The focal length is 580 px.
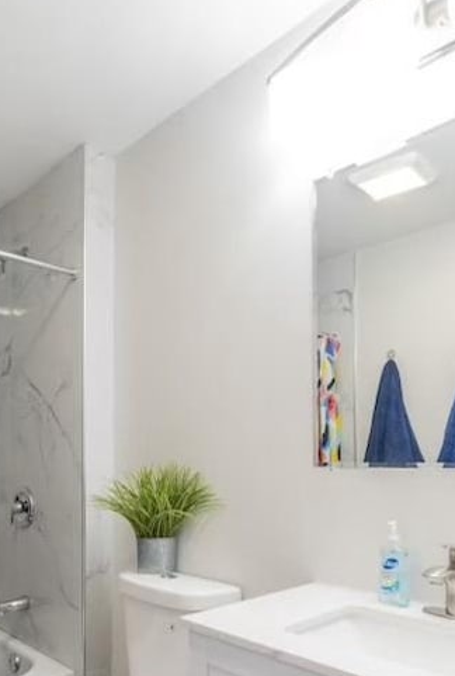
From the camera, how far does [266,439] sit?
159cm

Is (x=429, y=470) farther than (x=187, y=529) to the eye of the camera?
No

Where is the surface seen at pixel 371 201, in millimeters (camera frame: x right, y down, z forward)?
(326, -298, 1493)

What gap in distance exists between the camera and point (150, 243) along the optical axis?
6.76ft

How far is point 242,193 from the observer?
1784 millimetres

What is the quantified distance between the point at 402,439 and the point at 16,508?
1595 mm

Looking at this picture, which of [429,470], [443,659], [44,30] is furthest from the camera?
[44,30]

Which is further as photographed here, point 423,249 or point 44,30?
point 44,30

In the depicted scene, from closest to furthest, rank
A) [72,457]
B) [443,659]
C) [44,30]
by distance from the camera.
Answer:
[443,659] < [44,30] < [72,457]

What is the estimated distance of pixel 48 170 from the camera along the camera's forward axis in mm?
2410

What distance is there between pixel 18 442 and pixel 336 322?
4.92 feet

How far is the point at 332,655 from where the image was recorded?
88 cm

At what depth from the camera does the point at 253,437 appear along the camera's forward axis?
5.33 feet

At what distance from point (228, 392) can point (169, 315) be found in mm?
379

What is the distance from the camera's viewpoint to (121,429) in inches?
81.1

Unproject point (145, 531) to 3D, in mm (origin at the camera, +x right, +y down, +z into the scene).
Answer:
(-249, 592, 1681)

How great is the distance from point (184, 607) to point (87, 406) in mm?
843

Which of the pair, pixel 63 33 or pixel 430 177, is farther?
pixel 63 33

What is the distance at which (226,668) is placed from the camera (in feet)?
3.24

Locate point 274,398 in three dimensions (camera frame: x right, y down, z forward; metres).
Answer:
(0.12, 0.17, 1.60)

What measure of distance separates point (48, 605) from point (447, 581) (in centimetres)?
153

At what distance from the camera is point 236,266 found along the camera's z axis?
176 centimetres

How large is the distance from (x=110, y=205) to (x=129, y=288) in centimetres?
35
